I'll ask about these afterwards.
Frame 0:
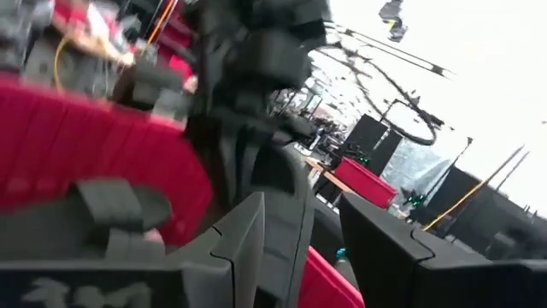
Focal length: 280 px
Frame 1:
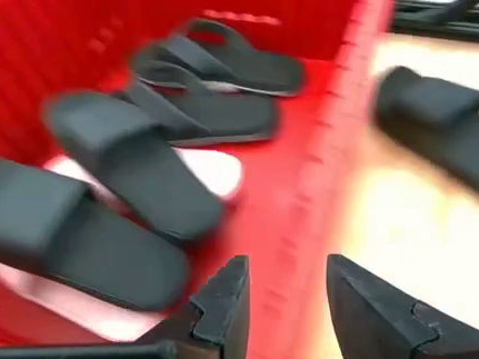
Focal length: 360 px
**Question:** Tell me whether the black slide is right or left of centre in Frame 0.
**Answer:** left

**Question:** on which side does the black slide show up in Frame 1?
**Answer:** left

